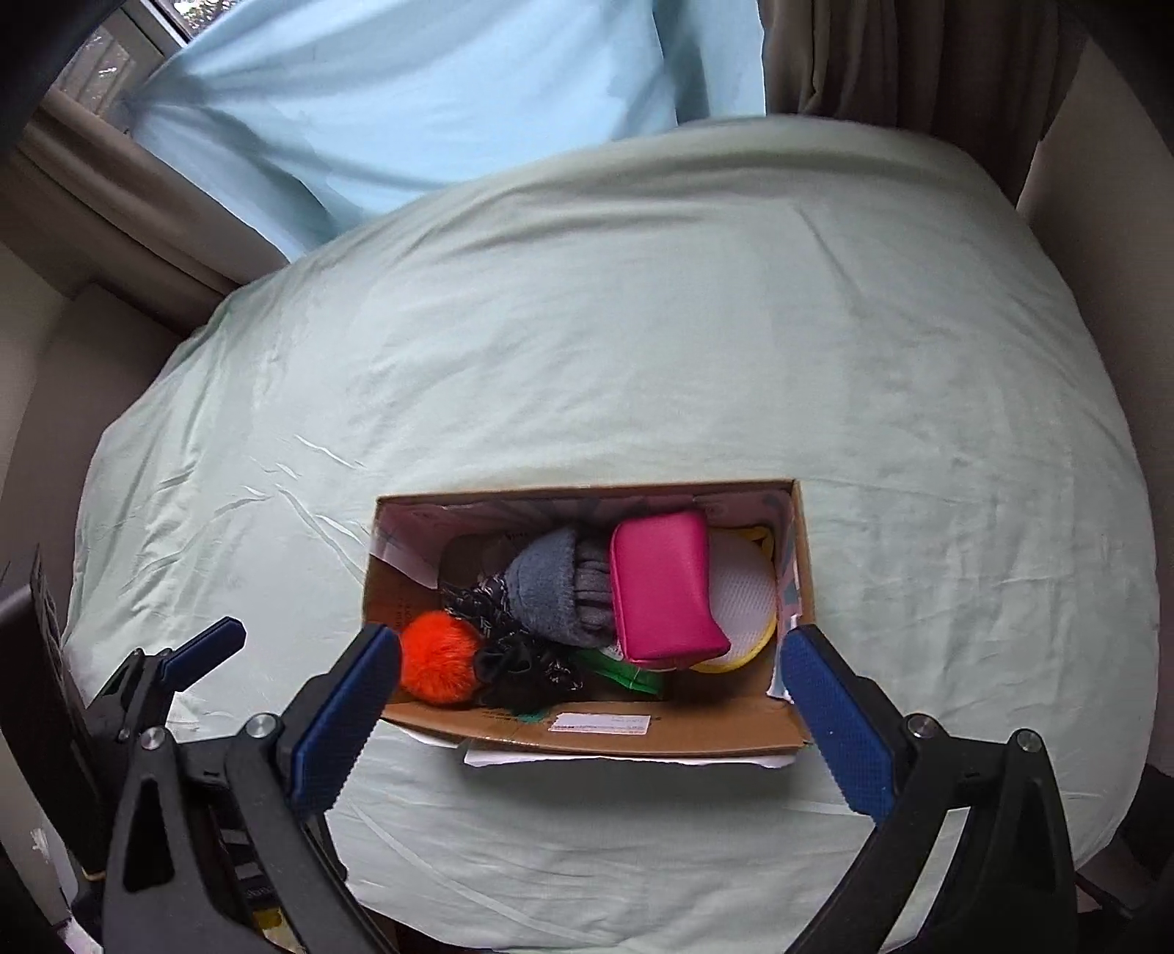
Prompt: Someone faces the lens and wants the fluffy orange pompom. Starting from the smooth pink pouch, which way should they reach, their left or right?
Response: right

Prompt: Tap the fluffy orange pompom on its side farthest from the smooth pink pouch. Does it scoot left or right as the camera sees it?
Response: right

